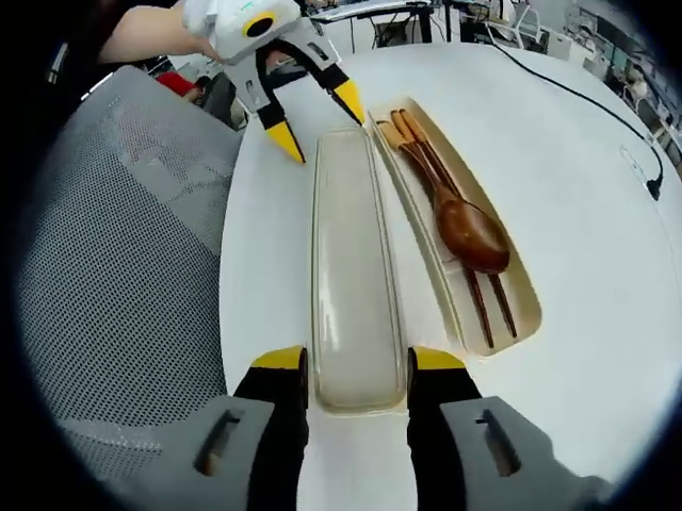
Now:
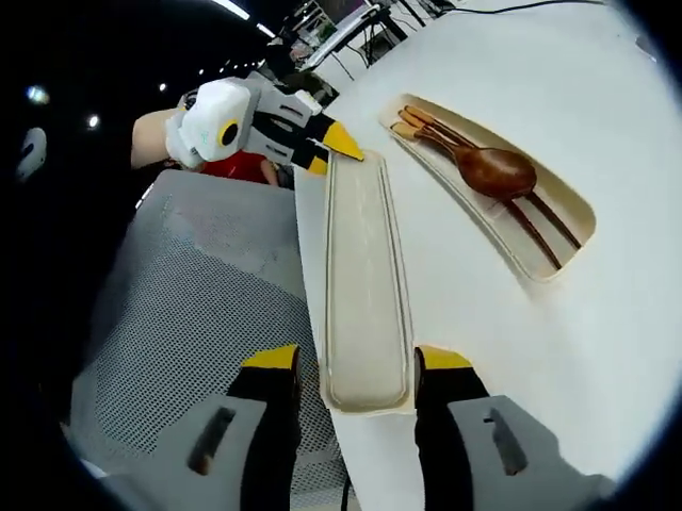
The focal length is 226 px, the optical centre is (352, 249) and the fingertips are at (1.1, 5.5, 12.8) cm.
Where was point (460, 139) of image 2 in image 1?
[445, 178]
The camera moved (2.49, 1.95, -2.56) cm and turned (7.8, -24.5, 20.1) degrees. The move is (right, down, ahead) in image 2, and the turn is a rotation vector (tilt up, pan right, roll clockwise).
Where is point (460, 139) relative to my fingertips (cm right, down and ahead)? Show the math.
Match in image 1: (445, 178)
Lens distortion: too large to triangulate
Depth by eye ≈ 15.2 cm
Right of the camera ≈ 8.8 cm
Down from the camera ≈ -8.9 cm
Offset = (right, down, depth) − fingertips = (8.8, -8.9, 15.2) − (1.1, 5.5, 12.8) = (7.7, -14.4, 2.4) cm
Between the fingers? no
